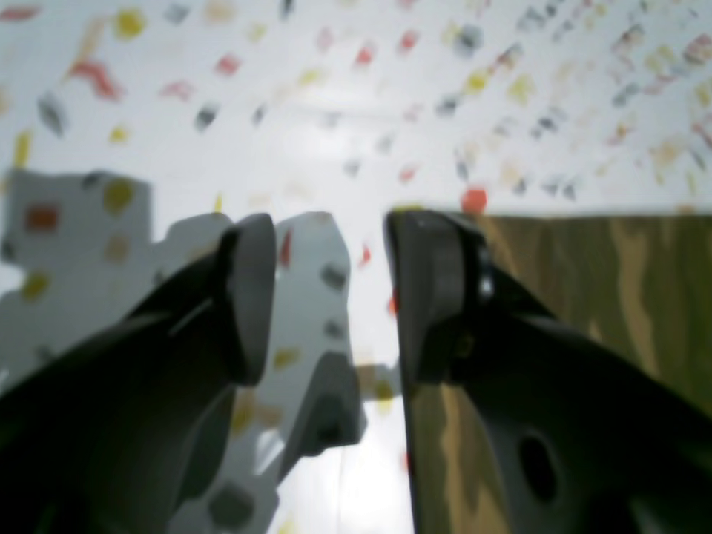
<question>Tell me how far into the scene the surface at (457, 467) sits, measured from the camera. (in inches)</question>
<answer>6.5</answer>
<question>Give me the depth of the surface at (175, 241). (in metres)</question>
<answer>0.162</answer>
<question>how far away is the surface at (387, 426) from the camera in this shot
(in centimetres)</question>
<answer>16.4</answer>
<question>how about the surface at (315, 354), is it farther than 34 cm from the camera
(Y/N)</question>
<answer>N</answer>
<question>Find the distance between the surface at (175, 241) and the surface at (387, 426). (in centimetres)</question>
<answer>11.4</answer>
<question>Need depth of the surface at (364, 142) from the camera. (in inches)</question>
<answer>7.5</answer>
